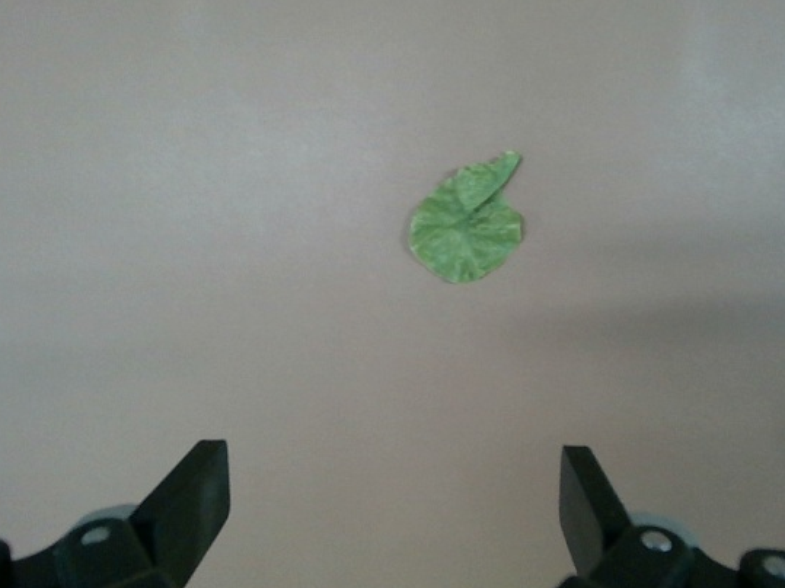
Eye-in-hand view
To get the tool pointing straight at the leaf @ <466, 230>, which way do I go and by how much (centimetres)? Leave out the unit. Count right and down as positive.

(4.7, -5.4)

Quick check: fingertips to the leaf @ <466, 230>, along the approach axis, how far (centimetres)? Leave out the unit.

44.2

